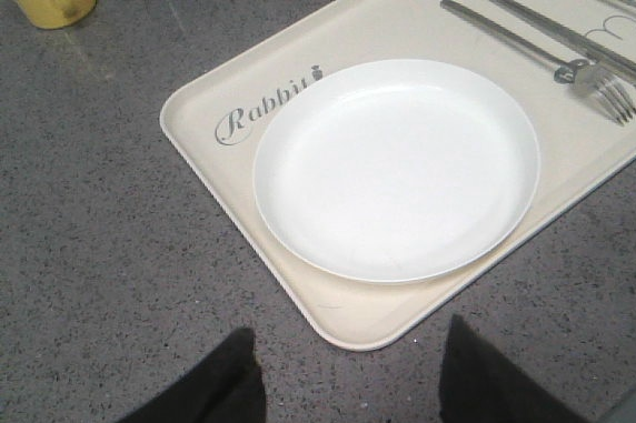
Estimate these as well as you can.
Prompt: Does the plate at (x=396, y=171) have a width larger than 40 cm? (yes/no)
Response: no

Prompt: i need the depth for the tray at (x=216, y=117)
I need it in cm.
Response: 41.7

